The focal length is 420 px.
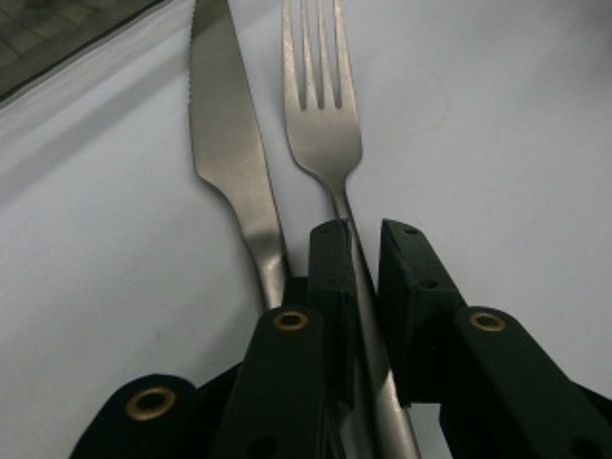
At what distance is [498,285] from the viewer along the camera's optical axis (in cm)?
11.3

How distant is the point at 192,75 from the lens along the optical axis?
13.9cm

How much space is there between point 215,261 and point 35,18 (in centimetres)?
9.1

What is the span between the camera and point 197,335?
105 millimetres

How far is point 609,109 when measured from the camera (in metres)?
0.146

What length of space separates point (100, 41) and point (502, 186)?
0.145 m

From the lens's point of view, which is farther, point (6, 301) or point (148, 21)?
point (148, 21)

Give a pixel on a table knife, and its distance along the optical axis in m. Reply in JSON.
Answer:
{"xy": [228, 144], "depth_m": 0.127}

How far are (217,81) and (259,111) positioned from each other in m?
0.017

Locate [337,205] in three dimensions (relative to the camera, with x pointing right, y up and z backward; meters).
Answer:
(0.009, 0.007, -0.123)

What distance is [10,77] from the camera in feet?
0.429

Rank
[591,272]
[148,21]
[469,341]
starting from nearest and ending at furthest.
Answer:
[469,341]
[591,272]
[148,21]

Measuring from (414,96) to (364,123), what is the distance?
23mm

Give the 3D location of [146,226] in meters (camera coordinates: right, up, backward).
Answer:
(-0.045, 0.001, -0.118)

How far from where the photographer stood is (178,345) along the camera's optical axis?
10.4cm

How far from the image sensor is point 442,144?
135 mm

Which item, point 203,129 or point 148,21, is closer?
point 203,129

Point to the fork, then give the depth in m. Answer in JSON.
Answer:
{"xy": [322, 115], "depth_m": 0.136}

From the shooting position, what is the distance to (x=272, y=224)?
115 millimetres
